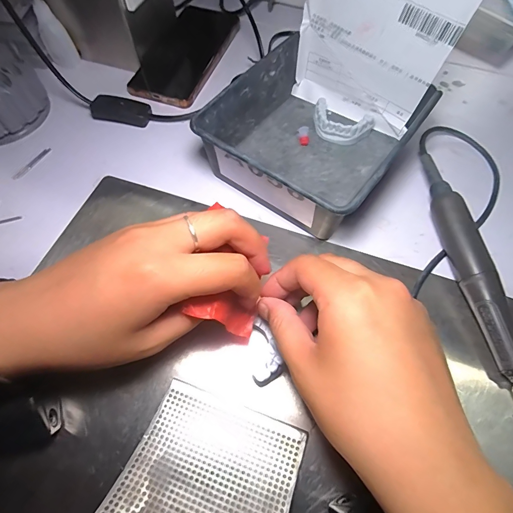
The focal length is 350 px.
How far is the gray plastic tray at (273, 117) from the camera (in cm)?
32.1
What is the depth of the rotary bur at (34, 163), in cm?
34.6
